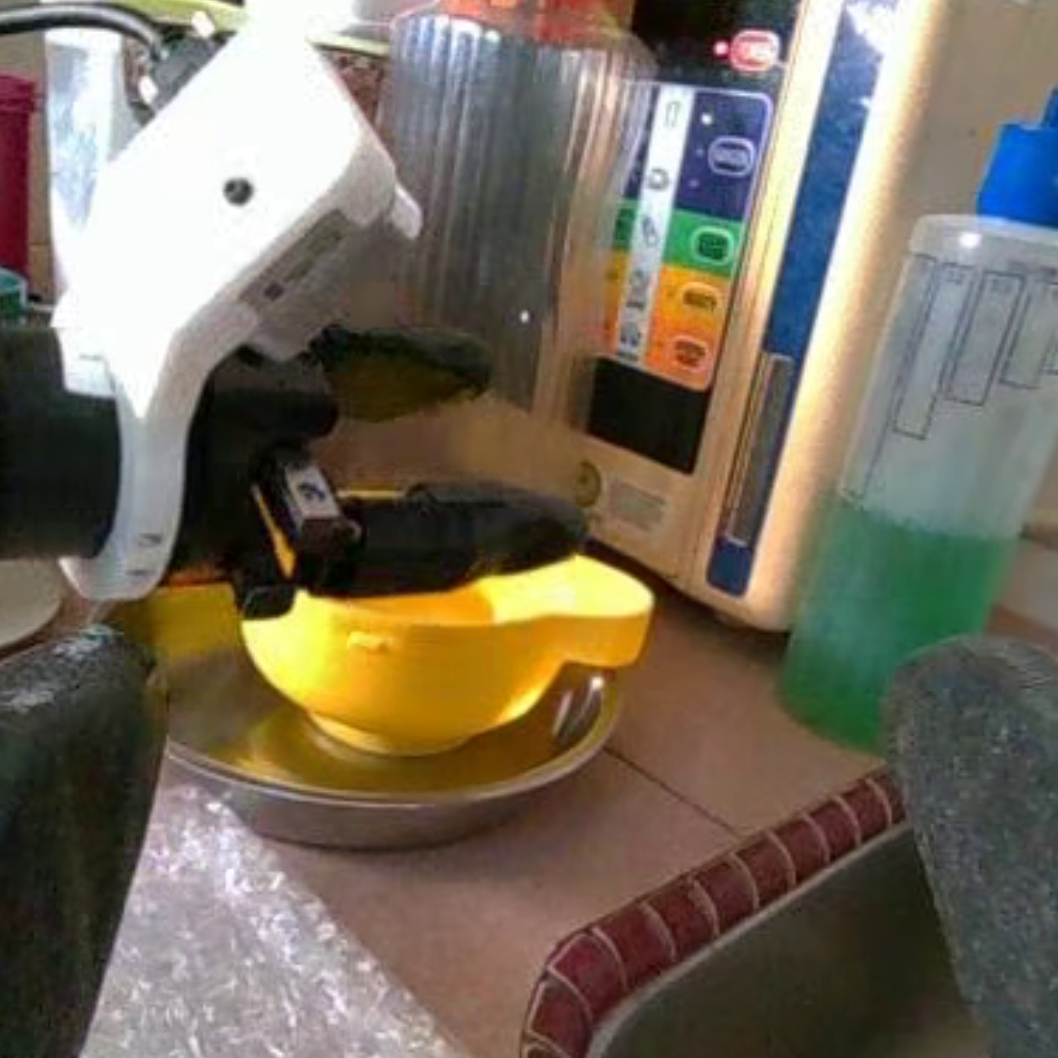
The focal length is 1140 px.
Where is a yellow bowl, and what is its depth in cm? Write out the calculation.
Pixel: (435, 641)
Edges: (269, 685), (646, 636)
Size in pixels = sqrt((646 - 269)^2 + (685 - 636)^2) = 380 px
Real size ≈ 11.1 cm
Depth = focal length * real size / size in pixels = 1140 * 11.1 / 380 = 33.3 cm
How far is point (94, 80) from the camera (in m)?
0.493
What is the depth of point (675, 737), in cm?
37.9
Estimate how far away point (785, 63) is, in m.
0.367
